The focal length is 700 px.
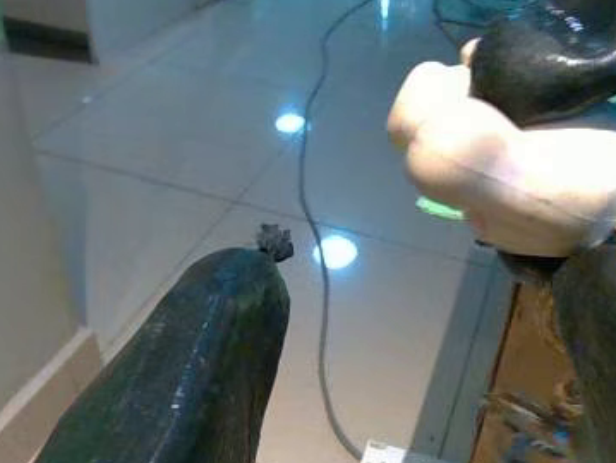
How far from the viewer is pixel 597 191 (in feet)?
0.29

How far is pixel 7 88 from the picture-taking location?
0.78 metres

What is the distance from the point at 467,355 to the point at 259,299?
1.06 meters

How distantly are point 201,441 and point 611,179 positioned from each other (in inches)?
2.39

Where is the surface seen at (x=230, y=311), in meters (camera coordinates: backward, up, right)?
(-0.081, -0.009, -0.009)

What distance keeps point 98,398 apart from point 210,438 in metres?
0.01

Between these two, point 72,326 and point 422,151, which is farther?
point 72,326

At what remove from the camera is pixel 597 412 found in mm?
84

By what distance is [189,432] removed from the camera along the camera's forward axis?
64 mm

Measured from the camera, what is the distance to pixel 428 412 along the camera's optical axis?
1013mm

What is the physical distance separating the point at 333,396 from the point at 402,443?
0.12 meters

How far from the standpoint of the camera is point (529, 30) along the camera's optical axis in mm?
90

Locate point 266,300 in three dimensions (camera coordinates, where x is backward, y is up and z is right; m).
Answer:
(-0.090, -0.009, -0.005)

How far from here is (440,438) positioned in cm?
97.8

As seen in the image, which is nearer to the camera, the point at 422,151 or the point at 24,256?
the point at 422,151

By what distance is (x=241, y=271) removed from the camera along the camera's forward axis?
0.09 meters

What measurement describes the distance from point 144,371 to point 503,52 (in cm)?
6.0

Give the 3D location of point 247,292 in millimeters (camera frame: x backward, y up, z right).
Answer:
(-86, -7, -7)

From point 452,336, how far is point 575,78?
107.4 centimetres

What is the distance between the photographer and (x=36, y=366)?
947 millimetres
